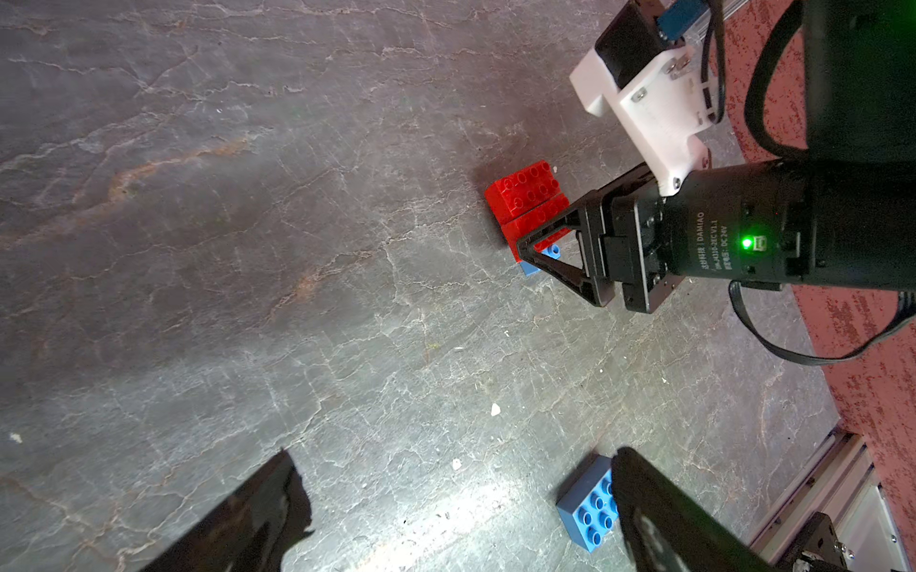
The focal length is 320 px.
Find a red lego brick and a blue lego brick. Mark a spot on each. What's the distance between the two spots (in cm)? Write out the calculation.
Red lego brick: at (516, 193), depth ~ 27.1 cm
Blue lego brick: at (587, 507), depth ~ 25.5 cm
Difference across the image ~ 24.2 cm
Depth difference = 27.1 - 25.5 = 1.6 cm
Total distance = sqrt(difference across the image**2 + depth difference**2) = sqrt(24.2**2 + 1.6**2) = 24.3 cm
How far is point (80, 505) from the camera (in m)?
0.156
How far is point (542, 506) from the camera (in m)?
0.260
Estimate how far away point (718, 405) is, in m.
0.384
